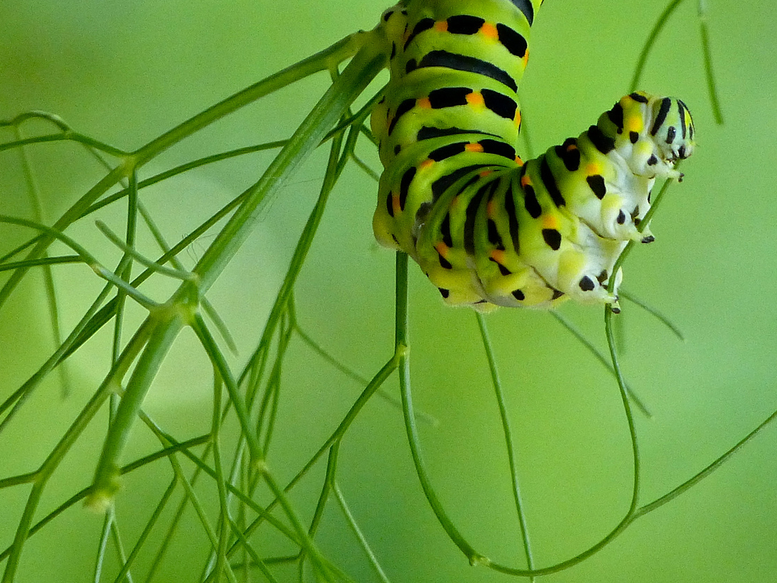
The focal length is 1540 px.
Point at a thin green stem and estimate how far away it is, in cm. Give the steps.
Location: (507, 437)
Edges: (478, 312), (532, 579)
Size in the image = sqrt((532 - 478)^2 + (579 - 312)^2) = 272 px
True size: about 1.6 cm
Distance = focal length * true size / size in the image = 1540 * 1.6 / 272 = 9.1 cm
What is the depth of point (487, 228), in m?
0.07
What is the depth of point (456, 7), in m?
0.09
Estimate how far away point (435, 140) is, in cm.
8.1
